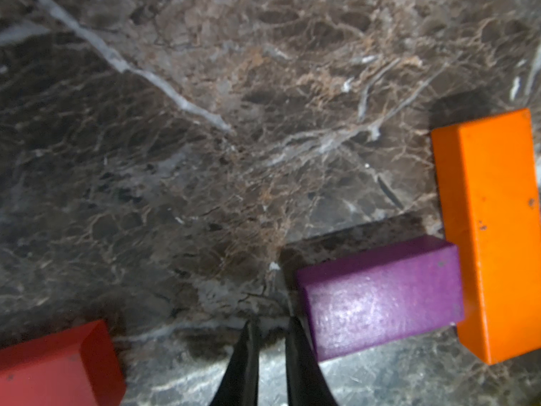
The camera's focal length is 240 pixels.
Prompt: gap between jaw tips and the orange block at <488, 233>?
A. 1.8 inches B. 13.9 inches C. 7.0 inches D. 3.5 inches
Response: D

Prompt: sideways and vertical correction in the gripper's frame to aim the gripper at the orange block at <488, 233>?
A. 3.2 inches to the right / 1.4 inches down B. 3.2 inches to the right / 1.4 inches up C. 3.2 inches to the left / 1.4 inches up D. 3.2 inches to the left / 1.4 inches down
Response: B

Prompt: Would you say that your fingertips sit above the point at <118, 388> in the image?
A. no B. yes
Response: B

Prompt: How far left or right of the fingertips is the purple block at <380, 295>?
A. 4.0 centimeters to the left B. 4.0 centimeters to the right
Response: B

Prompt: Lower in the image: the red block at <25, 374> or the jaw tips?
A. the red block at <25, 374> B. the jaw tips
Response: A

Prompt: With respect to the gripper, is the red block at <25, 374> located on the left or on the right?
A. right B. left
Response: B

